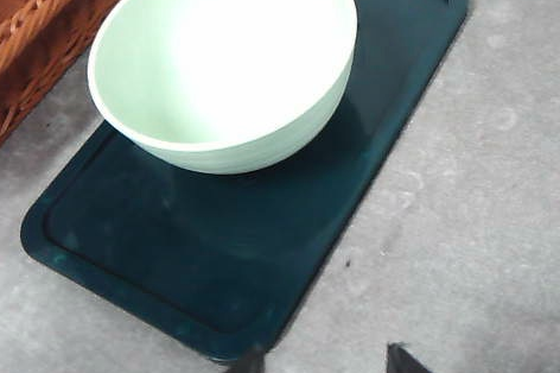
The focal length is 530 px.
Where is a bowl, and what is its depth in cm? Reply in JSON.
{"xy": [223, 56], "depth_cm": 31.4}
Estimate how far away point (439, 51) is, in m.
0.31
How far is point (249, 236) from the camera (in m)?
0.28
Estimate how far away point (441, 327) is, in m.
0.24
